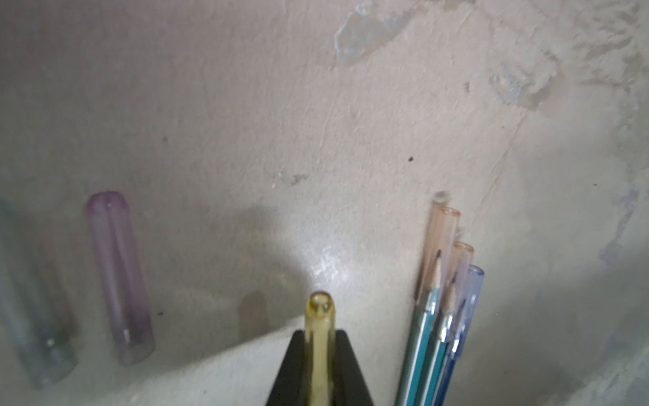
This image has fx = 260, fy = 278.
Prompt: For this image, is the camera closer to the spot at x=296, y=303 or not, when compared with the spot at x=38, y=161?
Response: Nope.

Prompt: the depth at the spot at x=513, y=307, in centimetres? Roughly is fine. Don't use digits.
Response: Sixteen centimetres.

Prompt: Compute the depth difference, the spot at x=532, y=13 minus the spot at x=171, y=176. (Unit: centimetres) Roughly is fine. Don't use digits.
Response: Four centimetres.

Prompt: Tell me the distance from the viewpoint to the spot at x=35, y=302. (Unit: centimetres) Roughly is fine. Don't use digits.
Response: Seven centimetres.

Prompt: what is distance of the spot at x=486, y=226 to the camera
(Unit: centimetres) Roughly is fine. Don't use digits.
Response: Fourteen centimetres.

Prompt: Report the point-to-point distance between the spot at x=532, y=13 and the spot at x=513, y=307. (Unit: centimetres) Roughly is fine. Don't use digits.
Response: Fifteen centimetres.

